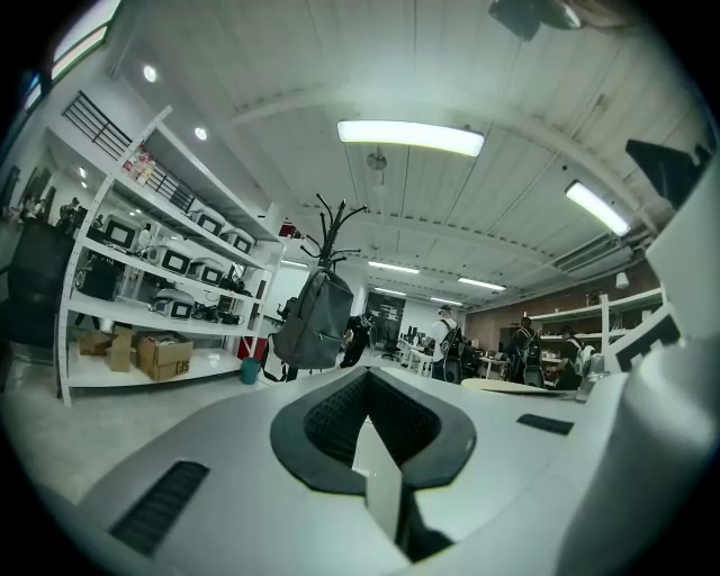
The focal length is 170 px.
**Question:** How far is the bag at (x=314, y=325) away from point (x=341, y=269)?
A) 34.7 feet
B) 15.3 feet
C) 10.1 feet
D) 23.0 feet
**Answer:** B)

**Question:** How far is point (x=348, y=154) away from point (x=498, y=376)?
A) 38.9 feet
B) 4.9 feet
C) 9.8 feet
D) 19.5 feet
**Answer:** D)

**Question:** How far is point (x=264, y=261) away from point (x=457, y=303)?
A) 17.4 feet
B) 10.9 feet
**Answer:** A)

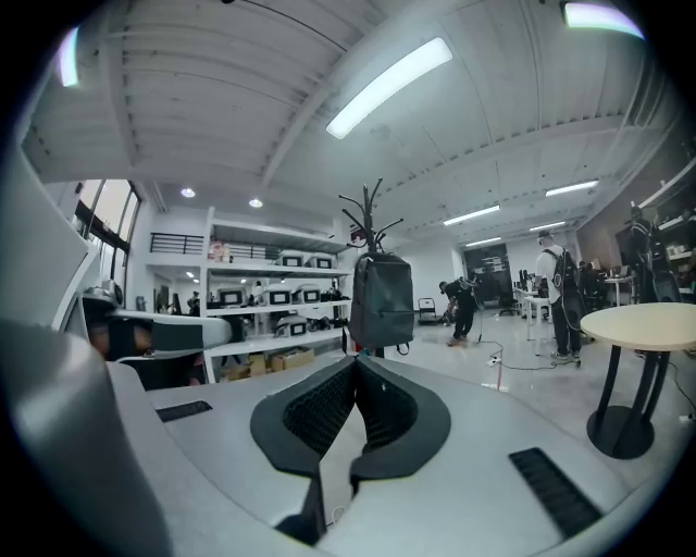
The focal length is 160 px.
**Question:** How far is the bag at (x=381, y=299) away from the coat rack at (x=369, y=220)?
A) 1.0 feet
B) 1.5 feet
**Answer:** B)

**Question:** How far is point (x=368, y=320) away from point (x=377, y=289)?
A) 1.1 feet
B) 0.7 feet
C) 0.4 feet
D) 1.8 feet
**Answer:** C)

**Question:** How far is point (x=241, y=144) away from point (x=507, y=251)?
A) 42.5 feet
B) 21.6 feet
C) 83.4 feet
**Answer:** B)

